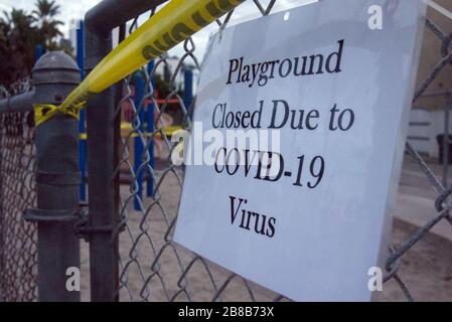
Seen from the camera, the metal fence post near column 101, row 173 lies at a depth of 109.6 cm.
